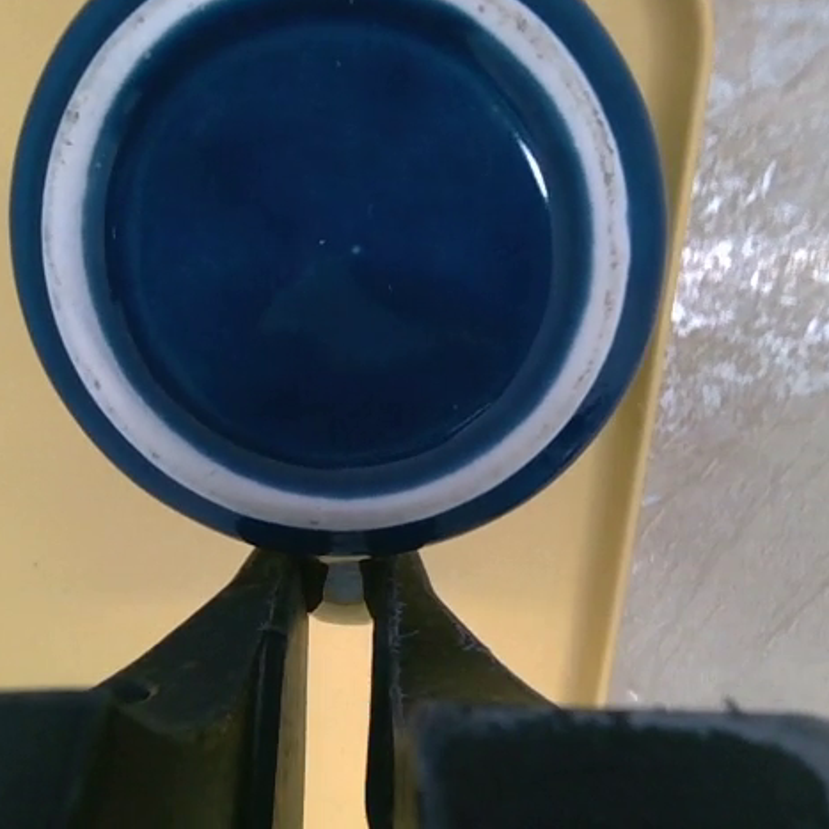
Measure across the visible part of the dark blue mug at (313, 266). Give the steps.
Actual span ≈ 7.7 cm
Edges: (15, 266), (664, 266)
Apparent span = 664 − 15 = 649 px
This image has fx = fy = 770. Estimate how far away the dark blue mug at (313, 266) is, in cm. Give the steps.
Distance = focal length × actual span / apparent span = 770 × 7.7 / 649 = 9.1 cm
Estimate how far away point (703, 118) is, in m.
0.163
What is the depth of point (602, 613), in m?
0.198
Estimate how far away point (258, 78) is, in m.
0.086
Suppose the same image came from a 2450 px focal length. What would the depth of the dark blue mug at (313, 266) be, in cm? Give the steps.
Distance = focal length × actual span / apparent span = 2450 × 7.7 / 649 = 29.1 cm
